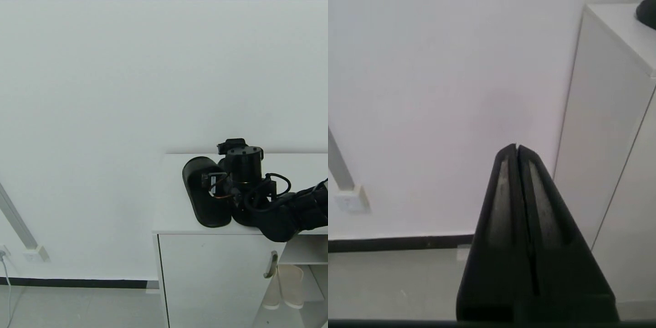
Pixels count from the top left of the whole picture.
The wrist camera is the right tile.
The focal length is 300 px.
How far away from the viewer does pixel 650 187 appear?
0.445 metres

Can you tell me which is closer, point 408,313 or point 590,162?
point 590,162

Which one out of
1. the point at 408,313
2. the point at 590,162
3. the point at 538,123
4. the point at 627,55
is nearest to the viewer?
the point at 627,55

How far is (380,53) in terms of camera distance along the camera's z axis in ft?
1.907

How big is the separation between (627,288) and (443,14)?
709 mm

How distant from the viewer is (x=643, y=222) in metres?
0.510

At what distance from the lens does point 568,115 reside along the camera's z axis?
654 millimetres

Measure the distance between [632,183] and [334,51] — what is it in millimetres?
580

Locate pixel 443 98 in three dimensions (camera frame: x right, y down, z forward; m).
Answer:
(-0.106, -0.141, 0.651)

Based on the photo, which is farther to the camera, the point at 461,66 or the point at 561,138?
the point at 561,138

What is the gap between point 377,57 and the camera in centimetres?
58.5

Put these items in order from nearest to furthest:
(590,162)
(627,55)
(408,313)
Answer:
(627,55) < (590,162) < (408,313)

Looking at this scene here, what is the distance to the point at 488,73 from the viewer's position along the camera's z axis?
2.026 feet

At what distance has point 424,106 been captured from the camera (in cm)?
66.1

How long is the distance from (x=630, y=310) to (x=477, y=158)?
0.616 meters

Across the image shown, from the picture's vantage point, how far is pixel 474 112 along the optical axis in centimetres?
67.6

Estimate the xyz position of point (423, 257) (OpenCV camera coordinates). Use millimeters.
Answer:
(-225, 309, 990)

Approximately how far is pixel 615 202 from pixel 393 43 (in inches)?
19.17

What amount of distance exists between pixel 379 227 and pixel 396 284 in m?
0.187

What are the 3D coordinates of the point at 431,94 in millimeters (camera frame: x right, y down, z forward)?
(-129, -149, 641)

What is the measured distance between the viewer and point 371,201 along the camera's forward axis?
2.813 feet

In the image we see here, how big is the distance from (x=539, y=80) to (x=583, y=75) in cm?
11.0

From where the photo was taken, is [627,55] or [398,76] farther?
[398,76]
